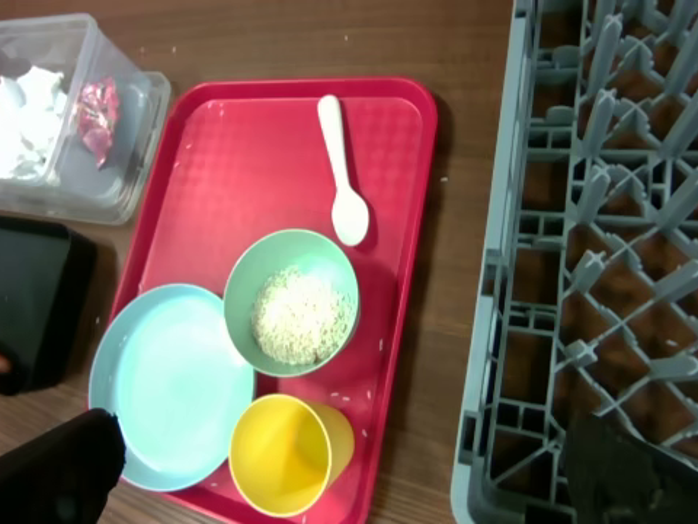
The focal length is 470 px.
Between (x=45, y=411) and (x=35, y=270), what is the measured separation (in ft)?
0.54

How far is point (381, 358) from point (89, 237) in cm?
36.7

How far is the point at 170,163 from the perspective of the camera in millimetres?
510

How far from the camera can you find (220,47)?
535mm

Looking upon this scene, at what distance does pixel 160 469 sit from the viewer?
420 mm

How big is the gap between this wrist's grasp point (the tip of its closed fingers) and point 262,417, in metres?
0.27

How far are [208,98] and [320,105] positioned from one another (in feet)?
0.47

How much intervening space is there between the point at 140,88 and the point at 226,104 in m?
0.11

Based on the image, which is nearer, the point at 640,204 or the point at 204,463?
the point at 640,204

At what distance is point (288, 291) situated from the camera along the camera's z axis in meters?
0.41

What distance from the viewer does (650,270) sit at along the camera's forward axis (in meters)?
0.33

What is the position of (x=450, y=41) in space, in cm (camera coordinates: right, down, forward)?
(9.4, -20.6, 44.1)

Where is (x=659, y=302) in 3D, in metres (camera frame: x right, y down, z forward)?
(0.212, 0.027, 0.324)

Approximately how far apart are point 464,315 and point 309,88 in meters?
0.27

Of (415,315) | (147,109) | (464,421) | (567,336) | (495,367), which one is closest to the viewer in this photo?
(464,421)

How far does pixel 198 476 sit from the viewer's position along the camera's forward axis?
39.7cm

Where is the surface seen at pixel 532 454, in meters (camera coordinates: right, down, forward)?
(0.126, 0.132, 0.323)

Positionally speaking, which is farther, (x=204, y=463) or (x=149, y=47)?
(x=149, y=47)

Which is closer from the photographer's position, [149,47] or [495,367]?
[495,367]

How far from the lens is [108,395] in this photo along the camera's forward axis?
45.9cm

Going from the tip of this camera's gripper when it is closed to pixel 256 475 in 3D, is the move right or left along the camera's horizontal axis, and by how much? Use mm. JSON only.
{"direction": "left", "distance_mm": 65}

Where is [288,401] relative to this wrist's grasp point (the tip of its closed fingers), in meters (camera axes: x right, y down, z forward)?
(-0.042, 0.066, 0.247)

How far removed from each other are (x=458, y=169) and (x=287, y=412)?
0.24m

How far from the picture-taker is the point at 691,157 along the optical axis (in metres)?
0.34

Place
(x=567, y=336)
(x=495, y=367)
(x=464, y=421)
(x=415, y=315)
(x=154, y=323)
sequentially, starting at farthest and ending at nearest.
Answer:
(x=154, y=323) → (x=415, y=315) → (x=567, y=336) → (x=495, y=367) → (x=464, y=421)

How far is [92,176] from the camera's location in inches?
18.96

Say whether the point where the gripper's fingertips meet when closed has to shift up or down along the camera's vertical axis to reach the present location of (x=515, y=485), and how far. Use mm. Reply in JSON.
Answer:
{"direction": "down", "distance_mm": 120}
